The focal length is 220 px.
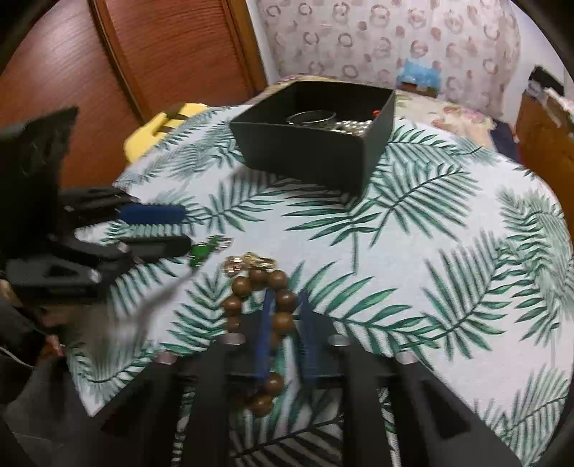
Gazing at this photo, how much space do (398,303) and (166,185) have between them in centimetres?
28.0

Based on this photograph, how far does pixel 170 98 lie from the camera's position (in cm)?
74.4

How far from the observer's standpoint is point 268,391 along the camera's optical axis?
0.323 ft

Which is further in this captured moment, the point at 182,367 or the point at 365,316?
the point at 365,316

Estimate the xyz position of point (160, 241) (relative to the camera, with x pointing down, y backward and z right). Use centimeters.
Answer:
(-0.1, -12.8, -8.2)

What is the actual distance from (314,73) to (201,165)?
6.895ft

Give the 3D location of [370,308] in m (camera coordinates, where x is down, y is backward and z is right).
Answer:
(0.039, -0.121, 0.051)

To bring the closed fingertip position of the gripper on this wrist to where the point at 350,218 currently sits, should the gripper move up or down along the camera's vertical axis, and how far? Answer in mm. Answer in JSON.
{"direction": "up", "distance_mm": 55}

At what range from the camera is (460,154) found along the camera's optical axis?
177 mm

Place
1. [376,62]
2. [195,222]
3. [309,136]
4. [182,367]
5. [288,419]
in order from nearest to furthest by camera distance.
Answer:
[182,367] < [288,419] < [309,136] < [195,222] < [376,62]

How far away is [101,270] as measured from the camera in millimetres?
91

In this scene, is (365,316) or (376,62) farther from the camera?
(376,62)

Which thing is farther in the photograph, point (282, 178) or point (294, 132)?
point (282, 178)

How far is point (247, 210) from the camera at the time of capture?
0.619ft

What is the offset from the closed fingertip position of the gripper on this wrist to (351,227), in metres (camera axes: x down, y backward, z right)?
(-0.048, -0.027, 0.047)

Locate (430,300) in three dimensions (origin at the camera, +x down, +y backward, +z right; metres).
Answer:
(0.037, -0.114, 0.091)

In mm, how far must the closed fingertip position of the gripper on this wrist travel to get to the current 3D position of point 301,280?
19

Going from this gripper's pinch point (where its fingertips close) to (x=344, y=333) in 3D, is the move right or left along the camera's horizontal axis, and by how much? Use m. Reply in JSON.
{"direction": "right", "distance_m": 0.032}

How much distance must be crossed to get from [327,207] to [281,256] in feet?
0.180

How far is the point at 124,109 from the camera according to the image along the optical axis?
0.600 m

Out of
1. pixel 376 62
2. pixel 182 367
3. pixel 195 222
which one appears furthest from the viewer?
pixel 376 62

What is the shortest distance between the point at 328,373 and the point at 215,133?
34.7 cm

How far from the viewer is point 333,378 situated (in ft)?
0.216

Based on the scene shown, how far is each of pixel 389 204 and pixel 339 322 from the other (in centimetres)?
10.1

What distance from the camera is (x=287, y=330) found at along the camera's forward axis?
0.120 metres

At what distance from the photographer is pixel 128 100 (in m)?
0.592

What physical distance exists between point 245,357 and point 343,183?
0.470 feet
